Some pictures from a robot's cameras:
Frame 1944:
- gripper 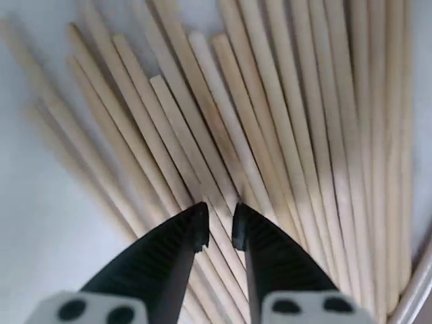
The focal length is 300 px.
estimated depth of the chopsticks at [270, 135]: 5.1 inches
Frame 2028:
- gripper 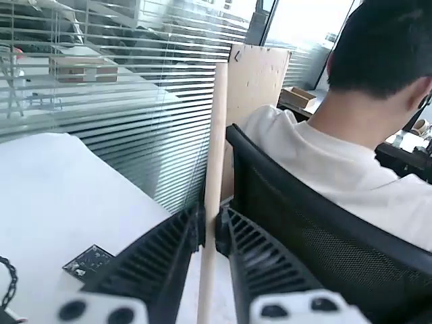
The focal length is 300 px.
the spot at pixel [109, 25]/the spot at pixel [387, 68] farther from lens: the spot at pixel [109, 25]
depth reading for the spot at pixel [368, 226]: 16.2 inches
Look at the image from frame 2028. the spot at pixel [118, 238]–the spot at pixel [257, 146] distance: 10.5 inches
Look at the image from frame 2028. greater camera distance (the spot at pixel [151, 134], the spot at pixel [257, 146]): the spot at pixel [151, 134]
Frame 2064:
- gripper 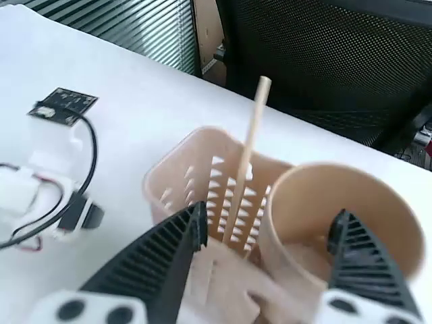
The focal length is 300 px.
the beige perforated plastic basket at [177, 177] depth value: 8.7 inches
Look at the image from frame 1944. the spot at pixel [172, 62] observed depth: 4.5 inches
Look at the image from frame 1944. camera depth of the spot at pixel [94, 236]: 5.5 inches
